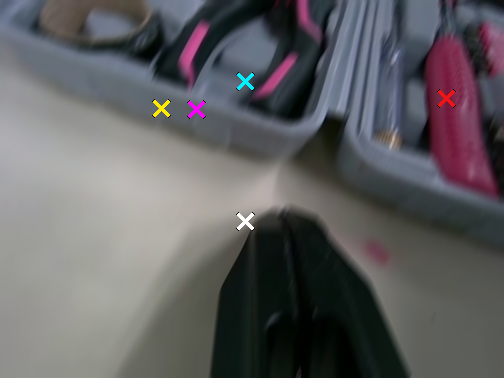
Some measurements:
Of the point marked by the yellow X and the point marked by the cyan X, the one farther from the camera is the point marked by the cyan X.
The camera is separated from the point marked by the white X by 99mm.
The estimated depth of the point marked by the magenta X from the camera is 95mm.
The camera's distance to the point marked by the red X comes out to 125mm.
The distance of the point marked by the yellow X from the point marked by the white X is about 45mm.
